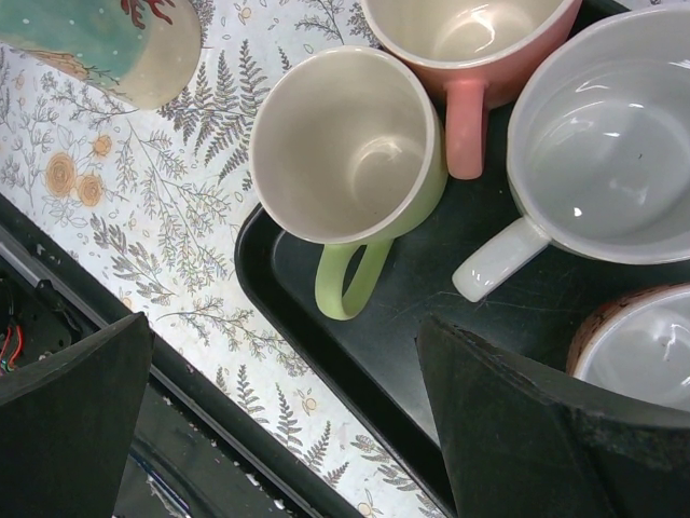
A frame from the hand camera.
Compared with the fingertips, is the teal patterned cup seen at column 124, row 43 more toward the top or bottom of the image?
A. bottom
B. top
B
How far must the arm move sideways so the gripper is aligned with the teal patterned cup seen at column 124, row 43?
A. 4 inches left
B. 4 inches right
A
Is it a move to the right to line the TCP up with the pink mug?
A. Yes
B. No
A
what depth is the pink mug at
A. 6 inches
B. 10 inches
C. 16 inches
B
